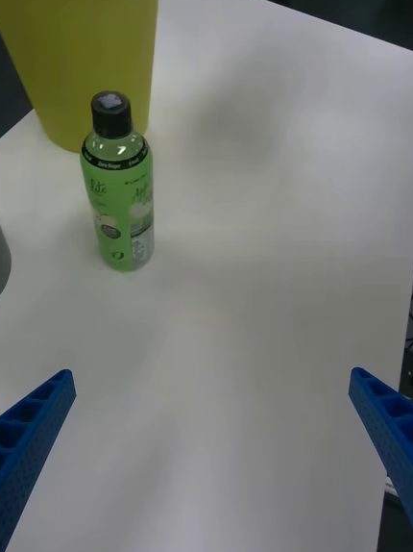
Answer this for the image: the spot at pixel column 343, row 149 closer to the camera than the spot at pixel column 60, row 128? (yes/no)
no
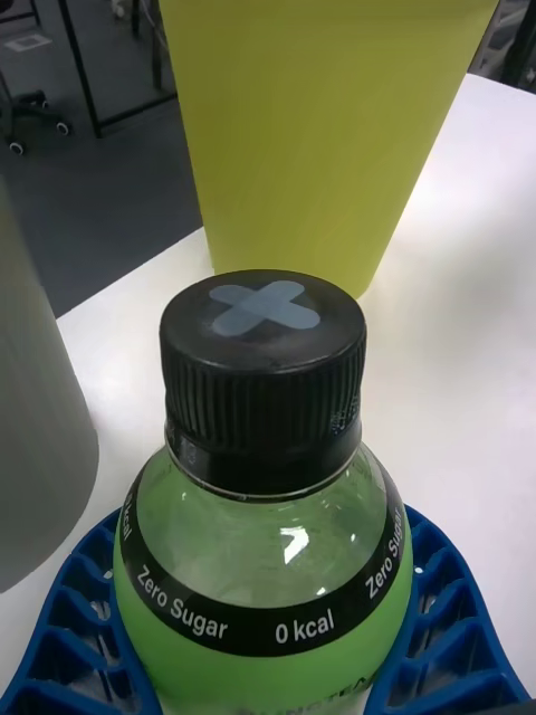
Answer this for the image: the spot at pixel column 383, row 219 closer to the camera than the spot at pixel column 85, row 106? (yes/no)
yes
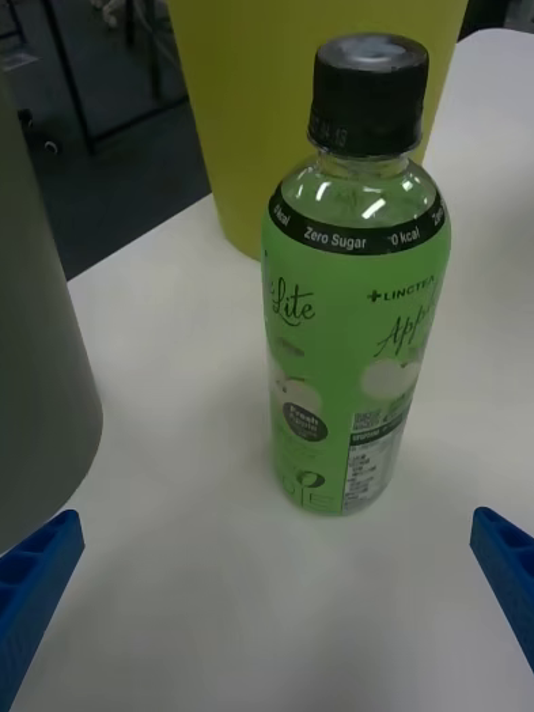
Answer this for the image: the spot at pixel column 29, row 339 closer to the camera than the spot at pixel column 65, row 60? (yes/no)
yes
